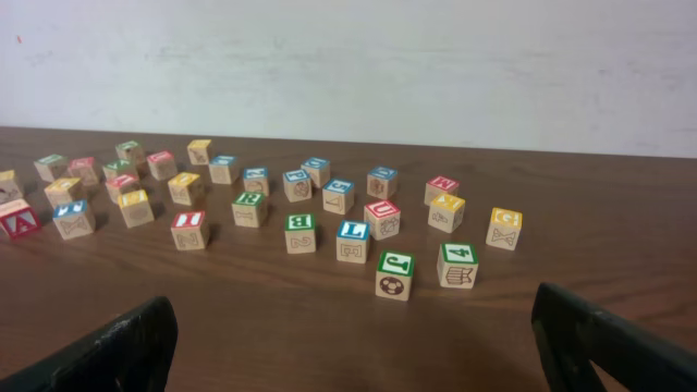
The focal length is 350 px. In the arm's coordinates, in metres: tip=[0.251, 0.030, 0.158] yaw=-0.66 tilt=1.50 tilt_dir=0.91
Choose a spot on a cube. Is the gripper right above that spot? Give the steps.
Cube: at (395, 265)
Going straight down, the gripper lands: below the image
Error right in the image ≈ 0.042 m
Error up in the image ≈ 0.179 m
Image right, in the arm's axes = (cos(yaw), sin(yaw)) = (cos(-0.66), sin(-0.66)) = (0.790, -0.613)
Image up, in the arm's axes = (-sin(yaw), cos(yaw)) = (0.613, 0.790)
Move = error right × image right + error up × image up = 0.042 × (0.790, -0.613) + 0.179 × (0.613, 0.790) = (0.143, 0.116) m
Target = tip + move = (0.251, 0.030) + (0.143, 0.116) = (0.394, 0.146) m
Distance to move = √(0.143² + 0.116²) = 0.184 m
Lined up (within 0.02 m)? 0.184 ≥ 0.02, so no
